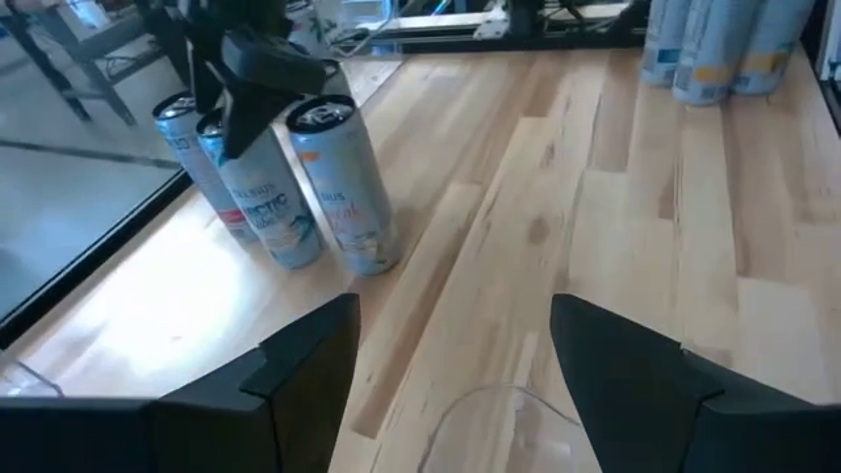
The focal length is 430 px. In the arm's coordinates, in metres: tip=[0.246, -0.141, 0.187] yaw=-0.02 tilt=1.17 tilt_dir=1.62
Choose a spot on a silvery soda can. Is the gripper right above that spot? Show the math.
Silvery soda can: at (329, 132)
Going straight down, the gripper lands: below the image
Offset right in the image ≈ -0.087 m
Offset up in the image ≈ 0.208 m
Image right, in the arm's axes = (cos(yaw), sin(yaw)) = (cos(-0.02), sin(-0.02)) = (1.000, -0.020)
Image up, in the arm's axes = (-sin(yaw), cos(yaw)) = (0.020, 1.000)
Move = offset right × image right + offset up × image up = -0.087 × (1.000, -0.020) + 0.208 × (0.020, 1.000) = (-0.083, 0.210) m
New position = tip + move = (0.246, -0.141) + (-0.083, 0.210) = (0.163, 0.069) m
Distance to move = √((-0.083)² + 0.210²) = 0.226 m
Lined up (within 0.02 m)? 0.226 ≥ 0.02, so no
